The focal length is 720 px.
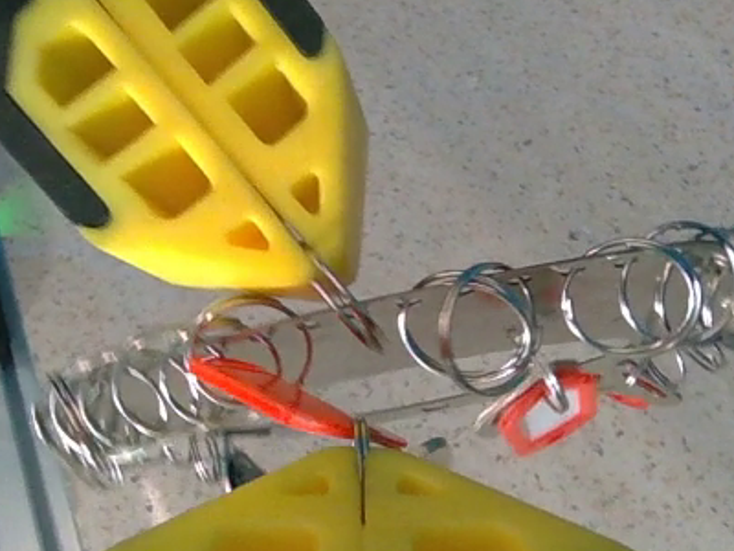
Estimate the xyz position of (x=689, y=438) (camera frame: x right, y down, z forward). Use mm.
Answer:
(136, 68, 312)

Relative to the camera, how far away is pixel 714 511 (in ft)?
0.975

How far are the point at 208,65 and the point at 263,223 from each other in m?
0.027

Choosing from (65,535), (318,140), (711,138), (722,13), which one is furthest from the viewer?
(722,13)

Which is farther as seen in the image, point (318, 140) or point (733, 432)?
point (733, 432)

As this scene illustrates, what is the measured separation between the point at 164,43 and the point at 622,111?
33.9cm

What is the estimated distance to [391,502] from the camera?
76mm

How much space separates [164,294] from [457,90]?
0.208 meters

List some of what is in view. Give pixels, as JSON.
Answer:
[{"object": "red-headed key", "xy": [268, 397]}, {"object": "keyring", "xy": [626, 294]}]

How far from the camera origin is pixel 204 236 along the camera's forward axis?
0.112 metres

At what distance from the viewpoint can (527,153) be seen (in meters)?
0.394

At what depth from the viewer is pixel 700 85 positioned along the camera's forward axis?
15.44 inches

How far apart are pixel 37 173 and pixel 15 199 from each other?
39.2 centimetres

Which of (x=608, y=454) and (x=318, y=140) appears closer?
(x=318, y=140)

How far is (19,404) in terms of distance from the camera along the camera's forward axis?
15.15 inches

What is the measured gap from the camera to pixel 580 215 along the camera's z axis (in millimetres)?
370

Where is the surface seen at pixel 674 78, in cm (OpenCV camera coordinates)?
(17.3, -11.1, 39.8)

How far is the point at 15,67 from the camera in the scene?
4.20 inches
